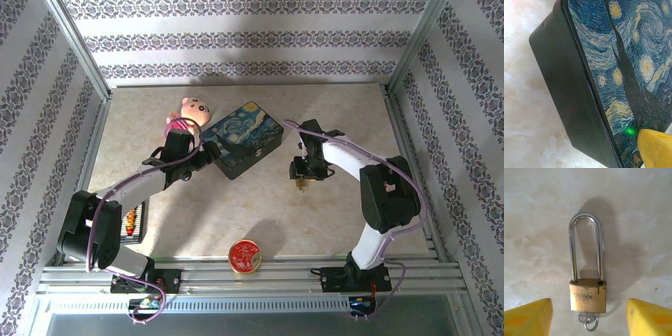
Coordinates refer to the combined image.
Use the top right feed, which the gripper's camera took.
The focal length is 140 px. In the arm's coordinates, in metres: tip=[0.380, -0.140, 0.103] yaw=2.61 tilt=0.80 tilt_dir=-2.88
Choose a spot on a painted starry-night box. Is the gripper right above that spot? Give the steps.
Painted starry-night box: pixel (626, 70)
Spot straight below the gripper: (526, 118)
Error right in the image ≈ 0.067 m
Error up in the image ≈ 0.052 m
Image right, in the arm's axes = (cos(yaw), sin(yaw)) = (cos(2.61), sin(2.61)) = (-0.862, 0.507)
Image up, in the arm's axes = (-sin(yaw), cos(yaw)) = (-0.507, -0.862)
Move = error right * image right + error up * image up = 0.067 * (-0.862, 0.507) + 0.052 * (-0.507, -0.862) = (-0.084, -0.011) m
Goal = tip + move = (0.380, -0.140) + (-0.084, -0.011) = (0.296, -0.151) m
Distance to move = sqrt((-0.084)^2 + (-0.011)^2) = 0.085 m
Lined up (within 0.02 m)? 0.085 >= 0.02, so no
